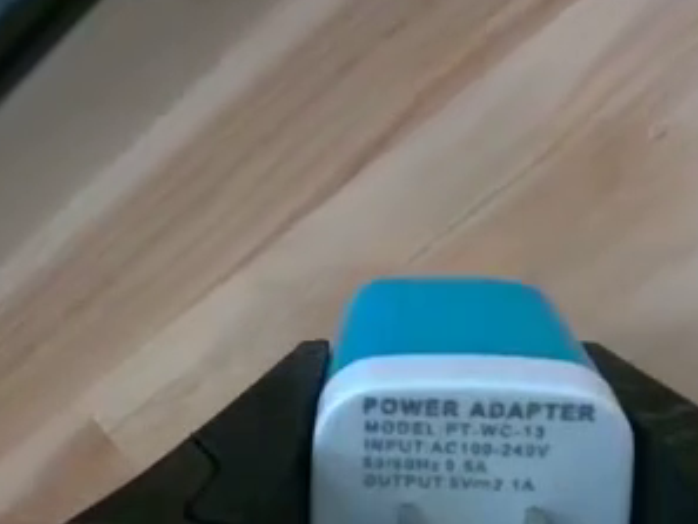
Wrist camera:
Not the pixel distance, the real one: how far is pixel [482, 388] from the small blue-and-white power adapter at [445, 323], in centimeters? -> Just about 1.7 cm.
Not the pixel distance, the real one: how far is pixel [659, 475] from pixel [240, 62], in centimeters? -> Just about 11.2 cm.
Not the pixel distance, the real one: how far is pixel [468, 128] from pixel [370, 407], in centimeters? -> Just about 8.2 cm.
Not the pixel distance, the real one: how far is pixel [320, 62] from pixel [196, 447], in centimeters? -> Just about 9.3 cm.
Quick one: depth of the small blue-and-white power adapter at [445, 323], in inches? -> 3.6 in, roughly.
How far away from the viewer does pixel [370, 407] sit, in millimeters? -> It's about 75 mm away.
